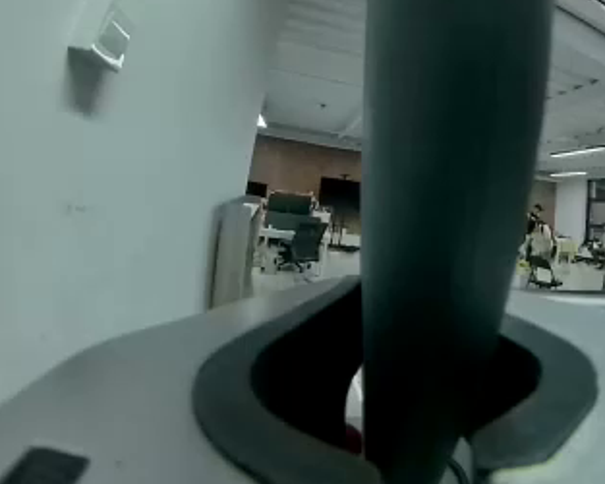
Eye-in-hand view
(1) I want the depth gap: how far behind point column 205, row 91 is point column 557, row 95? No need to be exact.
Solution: ~125 cm
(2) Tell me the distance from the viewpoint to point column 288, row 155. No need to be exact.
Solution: ~565 cm
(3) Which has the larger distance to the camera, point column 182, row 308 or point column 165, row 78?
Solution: point column 182, row 308
